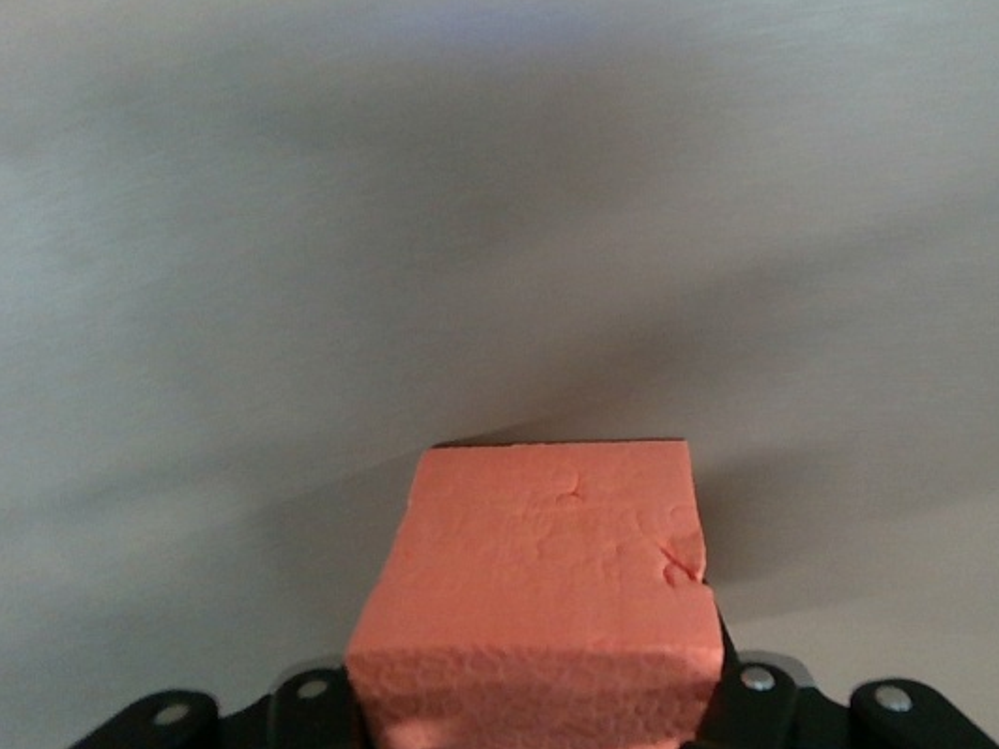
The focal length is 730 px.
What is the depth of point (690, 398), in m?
0.166
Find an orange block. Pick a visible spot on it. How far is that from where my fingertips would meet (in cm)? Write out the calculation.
Where the fingertips would meet: pixel (554, 610), depth ≈ 16.4 cm
Orange block: pixel (536, 648), depth ≈ 10.9 cm
Ahead = object depth - fingertip depth = 10.9 - 16.4 = -5.5 cm
Right of the fingertips ≈ 0.1 cm
Down from the fingertips ≈ -1.4 cm
Total distance = √(ahead² + right² + down²) = √((-5.5)² + 0.1² + (-1.4)²) = 5.7 cm
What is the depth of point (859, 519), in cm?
17.7
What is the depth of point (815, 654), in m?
0.194
